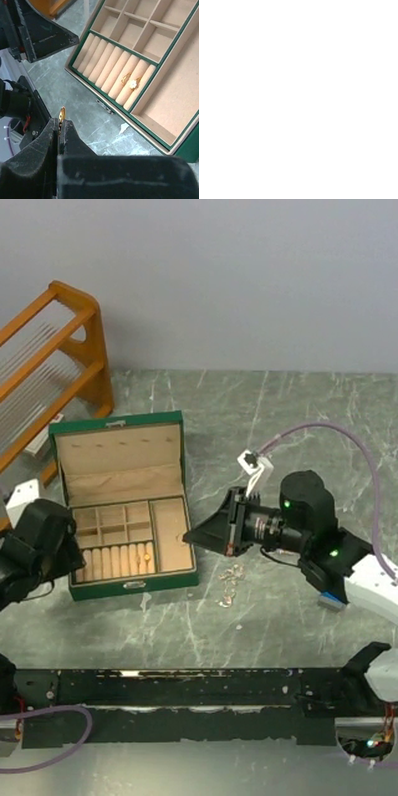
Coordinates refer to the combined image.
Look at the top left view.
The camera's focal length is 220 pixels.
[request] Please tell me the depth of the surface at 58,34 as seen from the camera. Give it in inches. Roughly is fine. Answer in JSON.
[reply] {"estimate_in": 12}
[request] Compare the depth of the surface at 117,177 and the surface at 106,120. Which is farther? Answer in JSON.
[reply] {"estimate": "surface at 106,120"}
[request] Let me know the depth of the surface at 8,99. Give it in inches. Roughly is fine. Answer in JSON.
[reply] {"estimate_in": 18}
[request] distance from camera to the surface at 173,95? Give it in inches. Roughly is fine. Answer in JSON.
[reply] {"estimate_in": 10}
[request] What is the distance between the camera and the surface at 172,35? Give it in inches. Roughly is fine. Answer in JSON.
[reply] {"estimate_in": 11}
